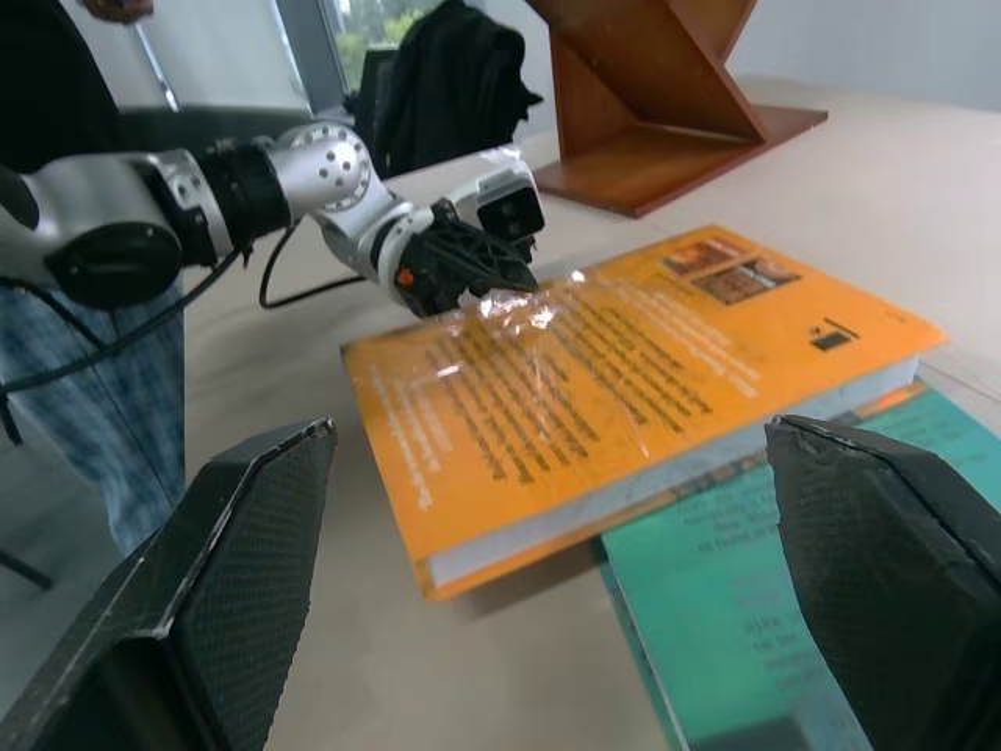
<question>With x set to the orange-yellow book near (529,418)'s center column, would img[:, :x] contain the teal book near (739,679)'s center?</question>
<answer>no</answer>
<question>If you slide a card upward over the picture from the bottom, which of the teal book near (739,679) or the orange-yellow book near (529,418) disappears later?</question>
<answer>the orange-yellow book</answer>
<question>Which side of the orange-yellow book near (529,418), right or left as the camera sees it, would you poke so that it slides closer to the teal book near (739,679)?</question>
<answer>left</answer>
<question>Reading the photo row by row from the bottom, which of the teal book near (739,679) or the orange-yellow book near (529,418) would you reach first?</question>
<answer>the teal book</answer>
